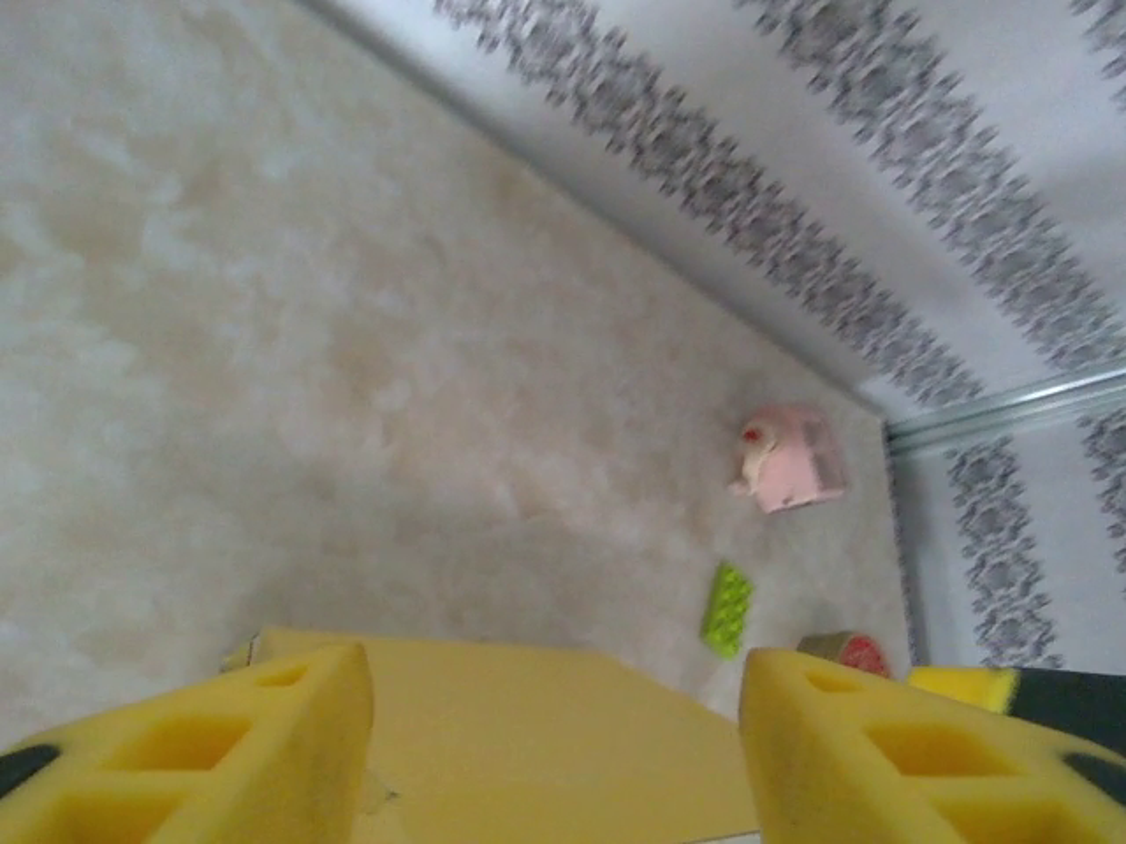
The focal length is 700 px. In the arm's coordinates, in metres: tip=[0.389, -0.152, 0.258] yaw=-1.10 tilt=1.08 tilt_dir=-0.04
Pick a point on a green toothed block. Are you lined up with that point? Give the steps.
Green toothed block: at (729, 602)
Where the gripper would land if lowered vertically: (115, 710)
Offset right in the image ≈ 0.373 m
Offset up in the image ≈ 0.084 m
Image right, in the arm's axes = (cos(yaw), sin(yaw)) = (cos(-1.10), sin(-1.10)) = (0.454, -0.891)
Image up, in the arm's axes = (-sin(yaw), cos(yaw)) = (0.891, 0.454)
Move = offset right × image right + offset up × image up = 0.373 × (0.454, -0.891) + 0.084 × (0.891, 0.454) = (0.244, -0.294) m
New position = tip + move = (0.389, -0.152) + (0.244, -0.294) = (0.633, -0.446) m
Length of the move = √(0.244² + (-0.294)²) = 0.382 m
Lined up (within 0.02 m)? 0.382 ≥ 0.02, so no
